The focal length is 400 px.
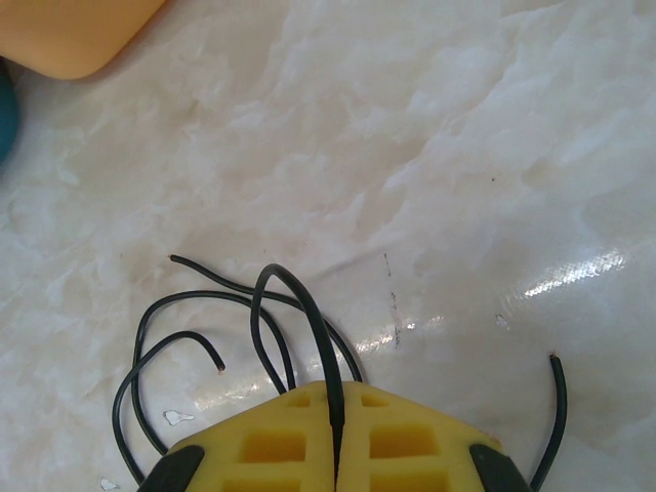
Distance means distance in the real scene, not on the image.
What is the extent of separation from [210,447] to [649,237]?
0.157m

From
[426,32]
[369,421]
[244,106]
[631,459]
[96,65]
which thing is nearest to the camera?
[369,421]

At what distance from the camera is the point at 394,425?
0.071 metres

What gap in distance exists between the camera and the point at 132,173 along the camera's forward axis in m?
0.217

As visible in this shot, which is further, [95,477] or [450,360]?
[95,477]

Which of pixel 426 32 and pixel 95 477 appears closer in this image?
pixel 426 32

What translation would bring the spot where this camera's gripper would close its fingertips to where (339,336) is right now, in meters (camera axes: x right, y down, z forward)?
(0.004, 0.001, 0.078)

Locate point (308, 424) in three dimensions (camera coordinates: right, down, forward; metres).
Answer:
(-0.004, 0.031, 0.070)

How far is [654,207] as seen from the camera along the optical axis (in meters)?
0.142

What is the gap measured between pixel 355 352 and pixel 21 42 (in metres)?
0.210

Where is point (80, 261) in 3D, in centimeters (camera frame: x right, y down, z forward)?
(-13.7, 0.6, 22.1)

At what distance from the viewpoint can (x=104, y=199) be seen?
22.1 cm

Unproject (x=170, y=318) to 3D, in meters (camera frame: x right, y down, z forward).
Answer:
(-0.078, 0.033, 0.198)

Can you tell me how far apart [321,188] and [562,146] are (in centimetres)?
9.8

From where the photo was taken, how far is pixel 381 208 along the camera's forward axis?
0.564 feet

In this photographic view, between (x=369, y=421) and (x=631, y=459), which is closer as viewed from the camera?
(x=369, y=421)

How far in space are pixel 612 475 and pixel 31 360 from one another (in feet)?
0.911

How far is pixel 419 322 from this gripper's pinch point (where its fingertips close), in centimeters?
7.8

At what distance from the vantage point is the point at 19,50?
19.3cm

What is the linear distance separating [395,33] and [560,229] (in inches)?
4.33

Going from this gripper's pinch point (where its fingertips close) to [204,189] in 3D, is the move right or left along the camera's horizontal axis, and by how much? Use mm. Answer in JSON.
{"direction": "left", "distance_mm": 62}

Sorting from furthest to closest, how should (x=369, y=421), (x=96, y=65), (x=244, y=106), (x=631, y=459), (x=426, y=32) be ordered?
1. (x=96, y=65)
2. (x=244, y=106)
3. (x=426, y=32)
4. (x=631, y=459)
5. (x=369, y=421)

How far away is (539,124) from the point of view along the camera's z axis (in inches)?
6.16

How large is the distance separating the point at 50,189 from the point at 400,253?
0.207 m

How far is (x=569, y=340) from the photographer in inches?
5.70

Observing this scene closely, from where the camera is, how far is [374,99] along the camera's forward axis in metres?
0.179

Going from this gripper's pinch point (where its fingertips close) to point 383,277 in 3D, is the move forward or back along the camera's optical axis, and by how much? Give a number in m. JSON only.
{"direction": "forward", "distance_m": 0.075}
